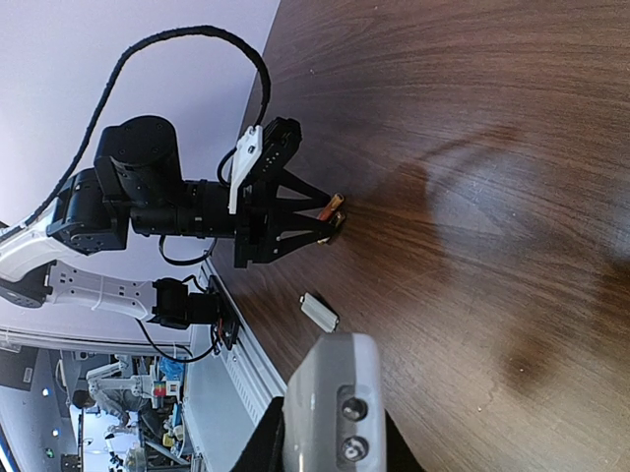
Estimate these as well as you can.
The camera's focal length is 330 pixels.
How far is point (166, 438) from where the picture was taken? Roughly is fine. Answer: About 65 in.
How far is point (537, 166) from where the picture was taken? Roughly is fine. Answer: About 7 in.
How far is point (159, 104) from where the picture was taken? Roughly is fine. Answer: About 25 in.
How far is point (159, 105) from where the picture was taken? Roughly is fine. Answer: About 25 in.
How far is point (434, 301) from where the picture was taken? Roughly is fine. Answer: About 9 in.
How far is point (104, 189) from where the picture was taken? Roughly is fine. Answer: About 10 in.
